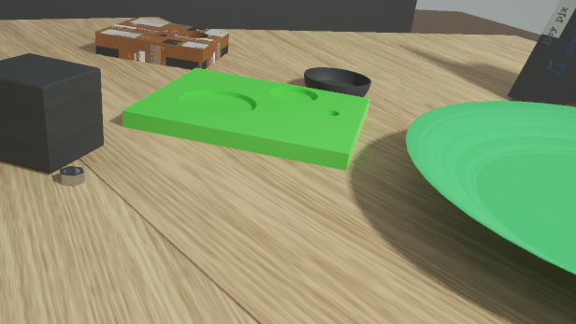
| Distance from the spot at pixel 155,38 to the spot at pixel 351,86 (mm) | 160 millimetres |
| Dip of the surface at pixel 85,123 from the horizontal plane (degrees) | 90 deg |
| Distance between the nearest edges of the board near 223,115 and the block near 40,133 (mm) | 28 millimetres |
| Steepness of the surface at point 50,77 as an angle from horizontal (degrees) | 1 deg |
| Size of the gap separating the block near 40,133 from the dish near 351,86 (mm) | 171 millimetres |
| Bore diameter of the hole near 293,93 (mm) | 33 millimetres |
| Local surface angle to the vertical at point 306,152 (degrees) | 0 deg |
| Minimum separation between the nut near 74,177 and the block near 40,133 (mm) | 5 millimetres |
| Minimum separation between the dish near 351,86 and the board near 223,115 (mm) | 9 millimetres |
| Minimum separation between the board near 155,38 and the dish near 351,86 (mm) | 80 millimetres |
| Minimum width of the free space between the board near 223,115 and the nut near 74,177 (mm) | 65 millimetres |
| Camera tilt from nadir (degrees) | 67 deg |
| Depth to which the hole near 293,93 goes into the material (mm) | 4 millimetres |
